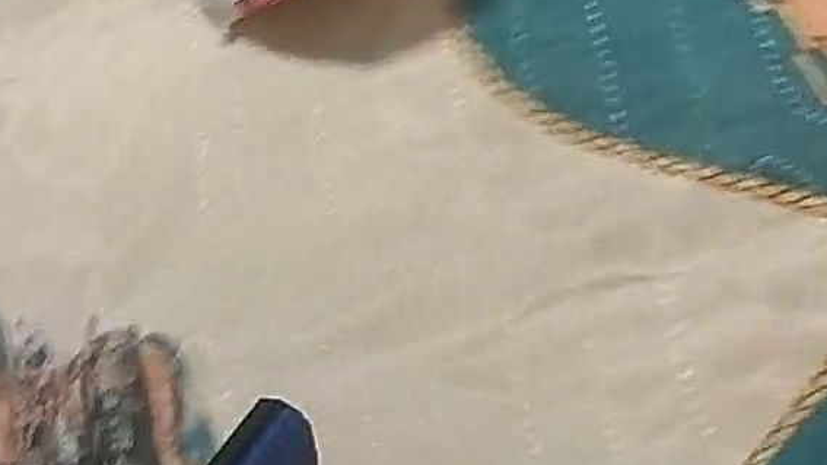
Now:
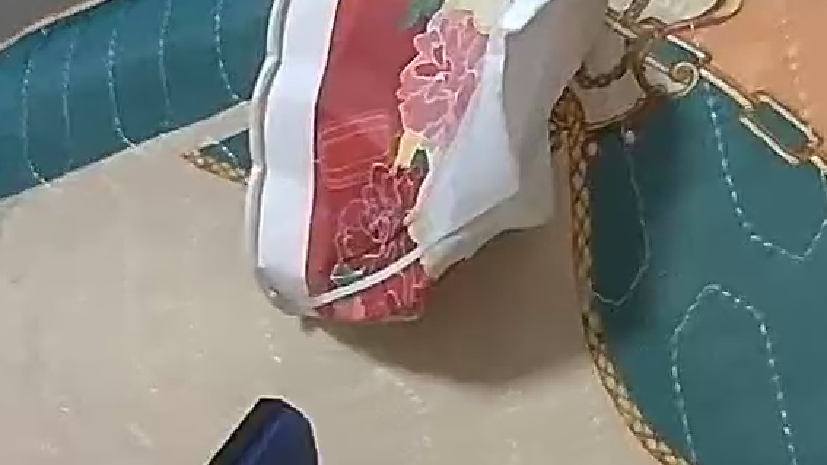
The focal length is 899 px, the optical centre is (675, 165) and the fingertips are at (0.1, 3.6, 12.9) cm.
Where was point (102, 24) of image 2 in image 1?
out of view
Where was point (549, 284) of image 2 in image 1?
out of view
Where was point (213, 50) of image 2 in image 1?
out of view
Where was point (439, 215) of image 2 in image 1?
out of view
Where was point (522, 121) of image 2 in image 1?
out of view
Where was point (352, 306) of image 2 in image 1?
out of view
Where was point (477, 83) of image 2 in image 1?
out of view
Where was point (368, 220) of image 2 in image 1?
out of view
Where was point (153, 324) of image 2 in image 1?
[105, 59]
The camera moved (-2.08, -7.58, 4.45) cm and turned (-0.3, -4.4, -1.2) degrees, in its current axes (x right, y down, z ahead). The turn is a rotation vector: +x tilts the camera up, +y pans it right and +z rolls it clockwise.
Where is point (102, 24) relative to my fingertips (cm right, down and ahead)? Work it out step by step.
Match in image 1: out of view, so can't triangulate
Depth by eye ≈ 21.5 cm
Right of the camera ≈ -16.2 cm
Down from the camera ≈ -4.0 cm
Offset = (right, down, depth) - fingertips = (-16.2, -4.0, 21.5) - (0.1, 3.6, 12.9) = (-16.3, -7.6, 8.6) cm
If I closed now, would that point be between the fingertips? no
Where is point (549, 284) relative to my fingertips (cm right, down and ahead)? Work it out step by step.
Match in image 1: out of view, so can't triangulate
Depth by eye ≈ 18.3 cm
Right of the camera = (x - centre x) · depth / focal length = (549 - 675) · 18.3 / 899 = -2.6 cm
Down from the camera = (y - centre y) · depth / focal length = (284 - 165) · 18.3 / 899 = 2.4 cm
Offset = (right, down, depth) - fingertips = (-2.6, 2.4, 18.3) - (0.1, 3.6, 12.9) = (-2.7, -1.2, 5.4) cm
If I closed now, would that point be between the fingertips? no
